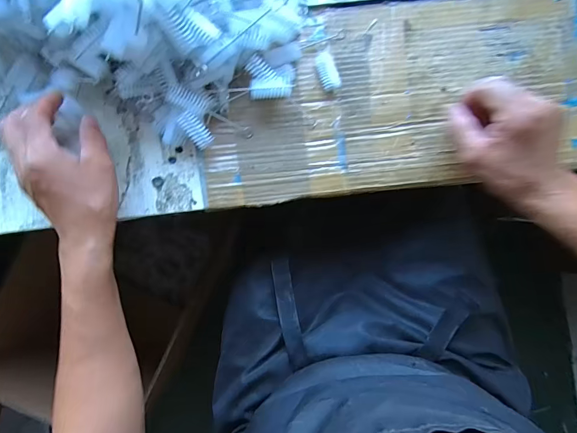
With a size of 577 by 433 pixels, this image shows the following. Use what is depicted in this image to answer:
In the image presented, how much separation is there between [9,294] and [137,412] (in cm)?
40.9

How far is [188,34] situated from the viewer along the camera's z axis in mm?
321

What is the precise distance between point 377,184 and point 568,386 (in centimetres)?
115.8

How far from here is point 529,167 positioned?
13.47 inches

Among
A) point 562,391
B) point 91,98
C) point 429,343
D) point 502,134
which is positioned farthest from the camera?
point 562,391

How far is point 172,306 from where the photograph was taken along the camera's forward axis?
0.98 metres

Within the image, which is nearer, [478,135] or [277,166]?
[478,135]

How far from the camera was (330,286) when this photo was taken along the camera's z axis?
50.0 centimetres

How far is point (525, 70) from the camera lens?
43.7cm

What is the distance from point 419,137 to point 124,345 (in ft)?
1.28

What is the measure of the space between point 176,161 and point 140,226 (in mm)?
636

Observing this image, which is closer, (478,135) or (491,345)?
(478,135)

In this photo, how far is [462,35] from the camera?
43.1 cm

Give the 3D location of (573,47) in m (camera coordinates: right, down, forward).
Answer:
(0.327, -0.195, 0.444)

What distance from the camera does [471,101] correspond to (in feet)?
1.21

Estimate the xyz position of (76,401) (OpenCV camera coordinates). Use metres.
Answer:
(-0.197, 0.171, 0.316)

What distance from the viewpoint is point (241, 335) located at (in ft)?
1.55

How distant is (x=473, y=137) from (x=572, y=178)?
101mm

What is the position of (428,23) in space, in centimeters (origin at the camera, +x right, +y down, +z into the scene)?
(15.9, -22.2, 42.8)

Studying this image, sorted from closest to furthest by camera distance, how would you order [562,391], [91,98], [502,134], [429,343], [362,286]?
[502,134] → [91,98] → [429,343] → [362,286] → [562,391]

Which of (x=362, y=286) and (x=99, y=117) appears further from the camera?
(x=362, y=286)

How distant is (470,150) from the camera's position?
36.3 centimetres

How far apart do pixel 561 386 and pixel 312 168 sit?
122.1 cm
